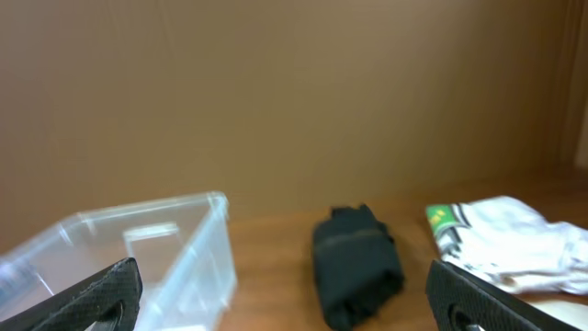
Question: how far is the container at (168, 231) away from the gripper tips
I need it in mm. Format: JSON
Answer: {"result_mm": 418}

Question: The smooth white garment at (524, 252) is on the left or the right of the end effector? Format: JSON
Answer: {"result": "right"}

Question: remaining end effector advance to the smooth white garment at (524, 252), in mm? Format: JSON
Answer: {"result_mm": 210}

